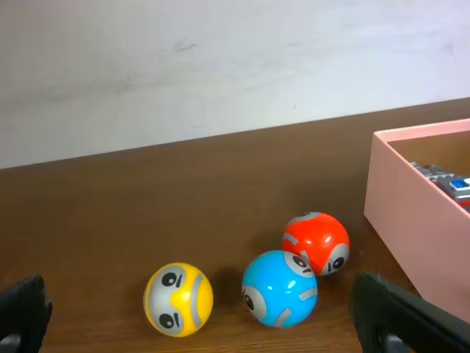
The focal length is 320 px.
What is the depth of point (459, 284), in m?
0.219
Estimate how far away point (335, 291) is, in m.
0.280
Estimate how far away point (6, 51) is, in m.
0.559
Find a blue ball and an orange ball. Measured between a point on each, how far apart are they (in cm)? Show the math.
Blue ball: pixel (278, 287), depth ~ 23.3 cm
Orange ball: pixel (315, 238), depth ~ 27.2 cm
Offset across the image ~ 5.0 cm
Depth offset = 27.2 - 23.3 = 3.9 cm
Total distance = sqrt(offset across the image**2 + depth offset**2) = sqrt(5.0**2 + 3.9**2) = 6.3 cm
